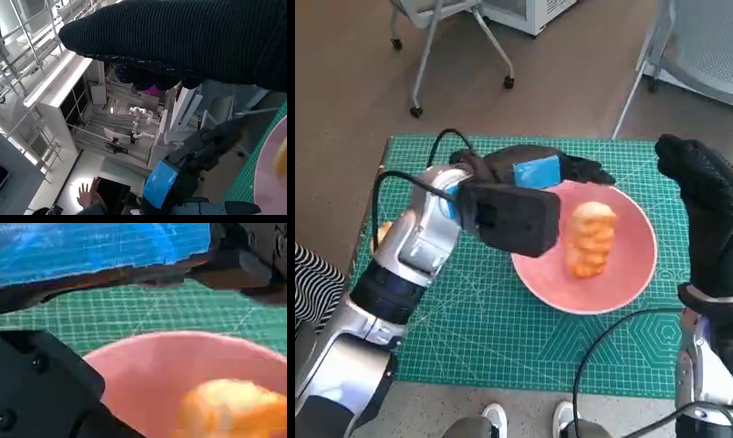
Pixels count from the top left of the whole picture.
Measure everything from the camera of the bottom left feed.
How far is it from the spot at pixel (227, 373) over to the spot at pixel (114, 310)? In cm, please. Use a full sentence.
The straight-line distance between the spot at pixel (227, 373) and the spot at pixel (114, 310) is 17.1 cm.
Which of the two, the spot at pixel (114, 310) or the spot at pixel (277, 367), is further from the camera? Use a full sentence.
Given the spot at pixel (114, 310) and the spot at pixel (277, 367), the farther one from the lens is the spot at pixel (114, 310).
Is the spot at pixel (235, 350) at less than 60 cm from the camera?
yes
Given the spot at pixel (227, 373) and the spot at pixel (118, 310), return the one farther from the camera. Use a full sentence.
Of the spot at pixel (227, 373) and the spot at pixel (118, 310), the camera is farther from the spot at pixel (118, 310).
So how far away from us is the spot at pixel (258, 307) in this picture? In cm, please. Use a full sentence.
From the lens, the spot at pixel (258, 307) is about 42.8 cm away.
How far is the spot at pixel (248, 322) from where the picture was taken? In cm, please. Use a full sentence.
The distance between the lens and the spot at pixel (248, 322) is 41.2 cm.
